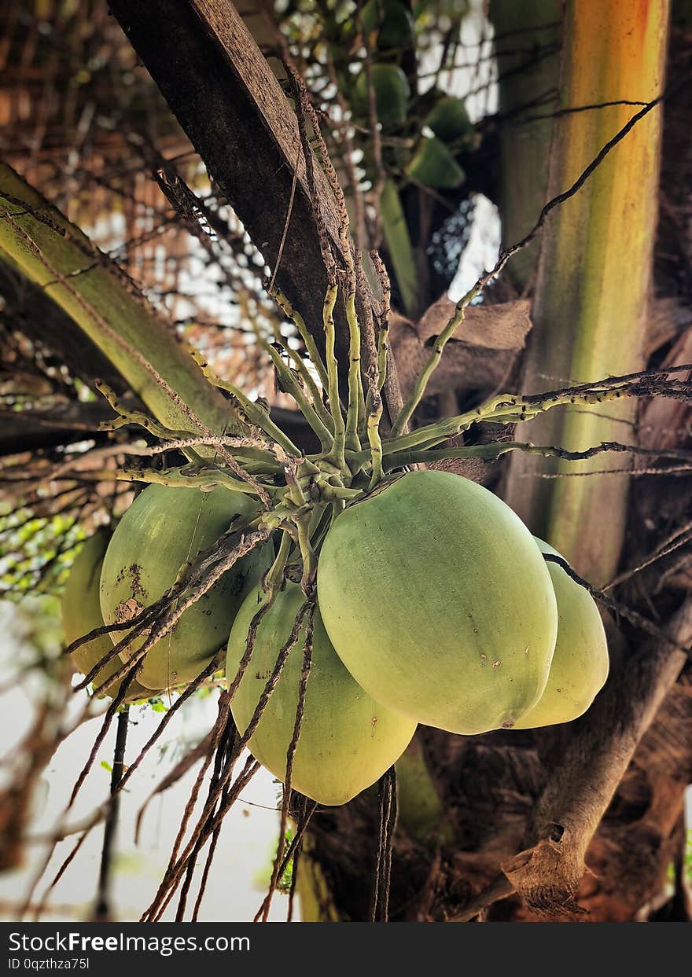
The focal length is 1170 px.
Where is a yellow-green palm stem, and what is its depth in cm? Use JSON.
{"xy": [333, 378], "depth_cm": 103.0}
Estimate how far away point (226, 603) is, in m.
1.17
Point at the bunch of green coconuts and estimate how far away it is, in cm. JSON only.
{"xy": [371, 622], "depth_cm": 95.6}
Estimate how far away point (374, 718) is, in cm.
105.4
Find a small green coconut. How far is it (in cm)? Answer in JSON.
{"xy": [328, 712], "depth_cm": 104.5}
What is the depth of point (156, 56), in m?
1.06
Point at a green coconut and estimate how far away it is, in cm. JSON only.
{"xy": [439, 602], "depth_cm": 94.5}
